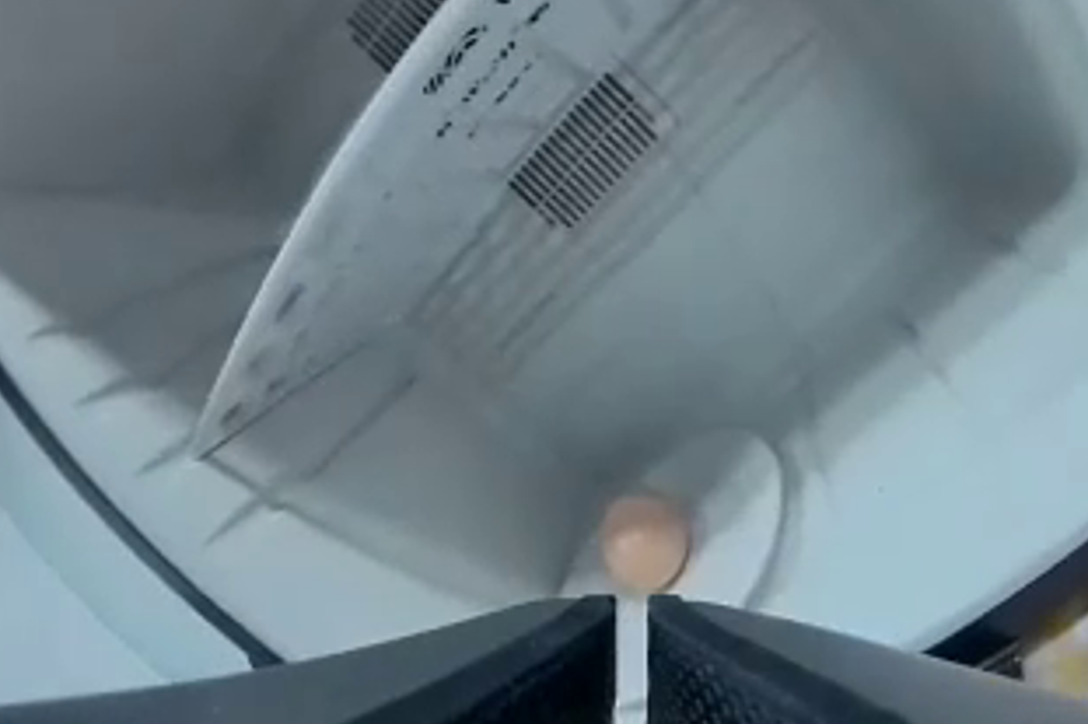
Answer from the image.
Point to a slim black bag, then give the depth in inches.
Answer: Not visible
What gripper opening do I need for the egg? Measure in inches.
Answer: 1.6
